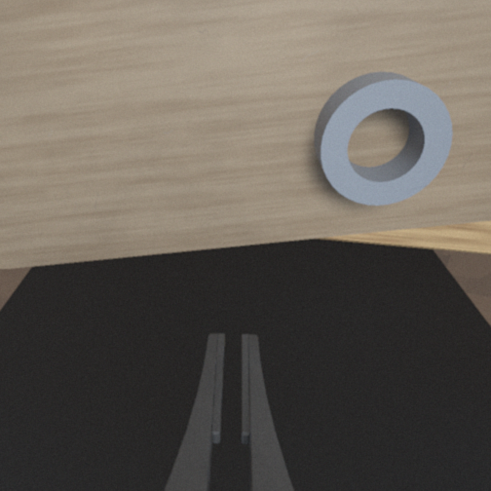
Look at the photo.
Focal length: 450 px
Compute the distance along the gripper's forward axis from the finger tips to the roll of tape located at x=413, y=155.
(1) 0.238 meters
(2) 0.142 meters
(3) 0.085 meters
(3)
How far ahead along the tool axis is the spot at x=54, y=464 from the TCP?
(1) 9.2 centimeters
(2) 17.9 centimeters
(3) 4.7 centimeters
(2)
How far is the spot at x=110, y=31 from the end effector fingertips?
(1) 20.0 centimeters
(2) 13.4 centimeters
(2)
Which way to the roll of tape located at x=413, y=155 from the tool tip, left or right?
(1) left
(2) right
(2)
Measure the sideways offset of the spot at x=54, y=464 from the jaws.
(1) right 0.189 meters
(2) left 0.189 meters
(2)
